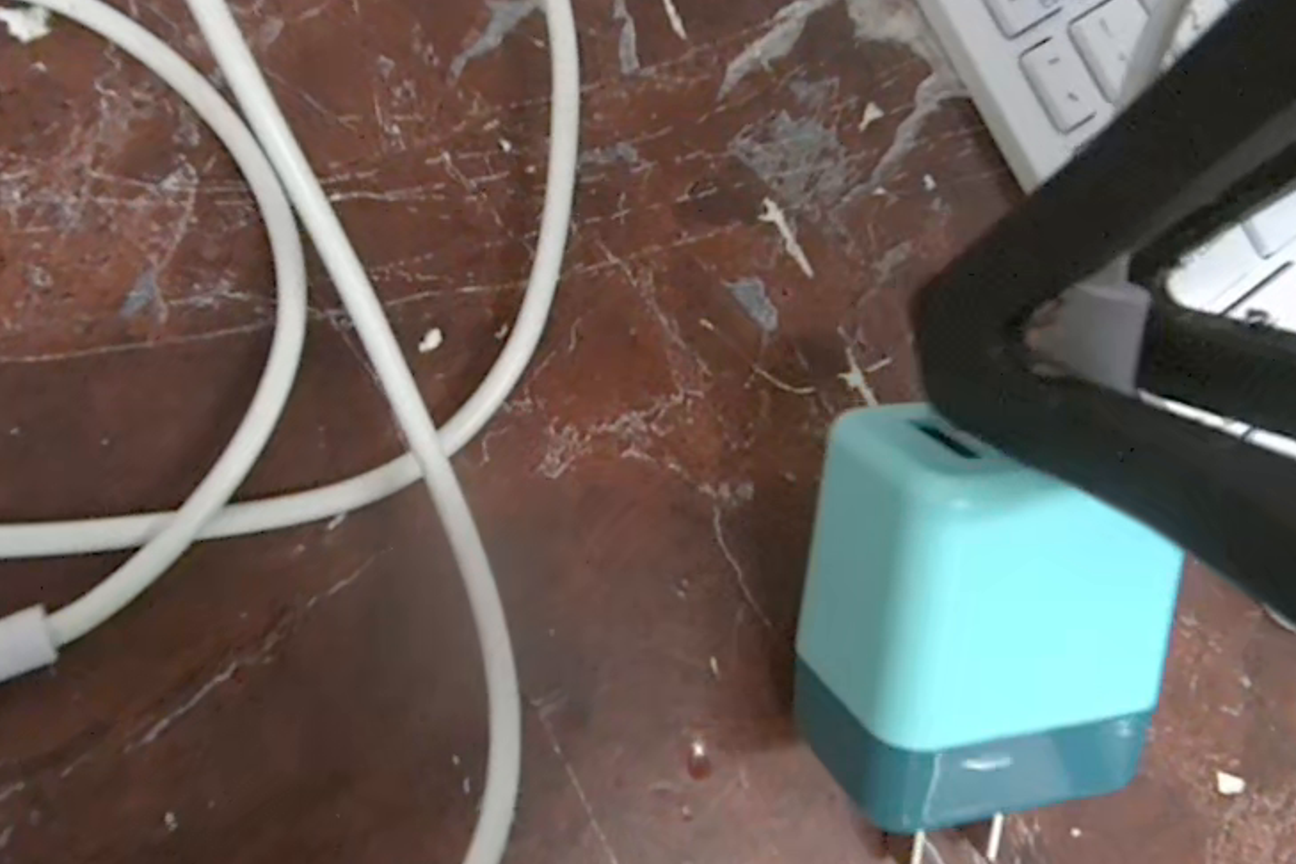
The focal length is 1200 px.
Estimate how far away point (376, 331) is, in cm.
14.0
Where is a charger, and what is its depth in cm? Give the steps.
Location: (969, 626)
Edges: (944, 829), (1013, 460)
Span in pixels = sqrt((1013 - 944)**2 + (829 - 460)**2) = 375 px
Real span ~ 4.5 cm
Depth = focal length * real span / span in pixels = 1200 * 4.5 / 375 = 14.4 cm
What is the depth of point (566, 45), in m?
0.159
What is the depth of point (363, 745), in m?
0.152
